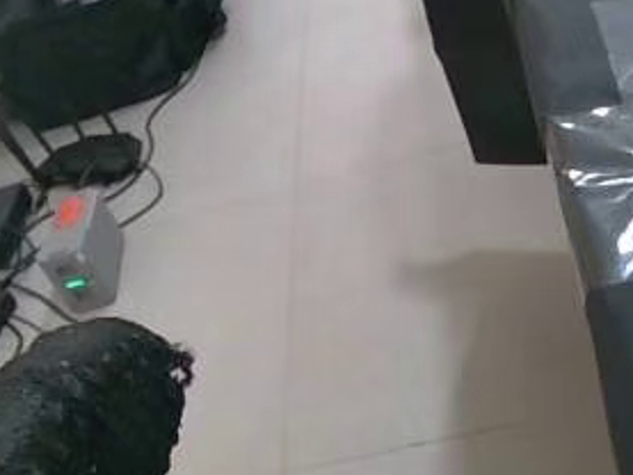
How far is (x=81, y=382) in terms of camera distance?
0.275 ft

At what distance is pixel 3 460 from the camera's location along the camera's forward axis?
0.071m

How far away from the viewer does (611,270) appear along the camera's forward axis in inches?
7.00

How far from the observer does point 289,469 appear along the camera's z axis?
3.645ft

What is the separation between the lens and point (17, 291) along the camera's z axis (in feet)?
5.187

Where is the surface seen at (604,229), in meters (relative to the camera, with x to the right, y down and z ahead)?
(0.058, -0.001, 0.187)

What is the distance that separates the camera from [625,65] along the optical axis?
22.9 cm

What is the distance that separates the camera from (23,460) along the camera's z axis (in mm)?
72

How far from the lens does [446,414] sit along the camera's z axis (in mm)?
1085

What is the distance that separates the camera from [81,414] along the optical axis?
81mm
